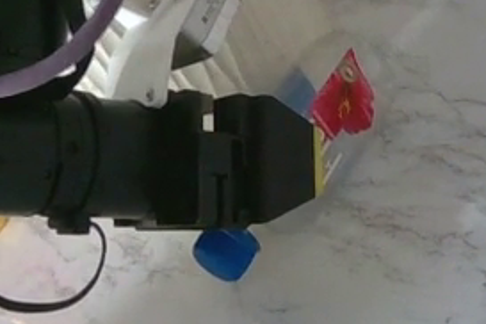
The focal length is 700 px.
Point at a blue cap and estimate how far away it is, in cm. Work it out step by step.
Pixel: (225, 253)
Endpoints: (194, 256), (255, 256)
Size in pixels = 255 - 194 = 61 px
True size ≈ 3.0 cm
Distance from the camera = focal length · true size / size in pixels = 700 · 3.0 / 61 = 34.4 cm
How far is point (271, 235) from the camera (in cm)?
41.2
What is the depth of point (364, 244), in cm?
36.7
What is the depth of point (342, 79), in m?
0.391
